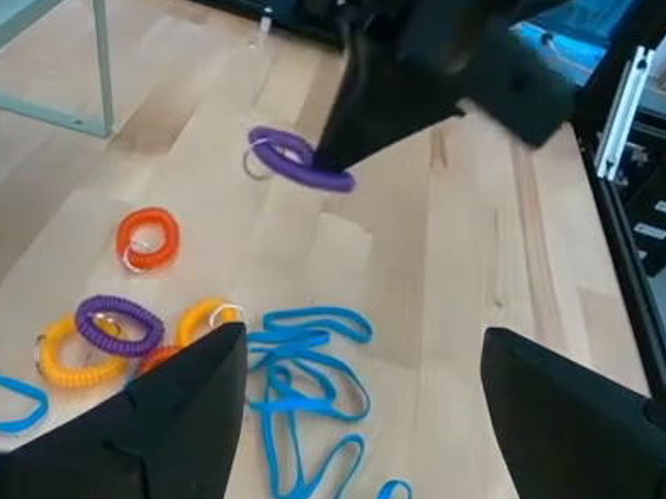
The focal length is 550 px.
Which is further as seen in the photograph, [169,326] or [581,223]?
[581,223]

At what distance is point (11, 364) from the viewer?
28.4 cm

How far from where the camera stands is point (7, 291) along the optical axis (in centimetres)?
31.1

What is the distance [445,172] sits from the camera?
1.684 ft

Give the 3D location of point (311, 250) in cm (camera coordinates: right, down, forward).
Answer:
(-1.6, 0.1, 40.0)

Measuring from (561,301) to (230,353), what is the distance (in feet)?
1.305

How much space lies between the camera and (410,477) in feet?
0.999

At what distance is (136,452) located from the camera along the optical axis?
0.058m

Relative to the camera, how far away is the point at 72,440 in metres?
0.060

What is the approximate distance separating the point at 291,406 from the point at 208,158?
0.717 ft

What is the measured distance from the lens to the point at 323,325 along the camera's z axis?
14.04 inches

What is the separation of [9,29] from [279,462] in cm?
25.6

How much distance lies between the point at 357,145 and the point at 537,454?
18.3cm

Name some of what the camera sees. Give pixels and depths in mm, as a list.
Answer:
- orange coil (148, 236): 368 mm

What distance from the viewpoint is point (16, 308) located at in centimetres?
30.6

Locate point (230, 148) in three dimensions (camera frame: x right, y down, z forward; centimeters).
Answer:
(-8.6, -8.4, 45.3)

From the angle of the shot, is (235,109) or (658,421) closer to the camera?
(658,421)
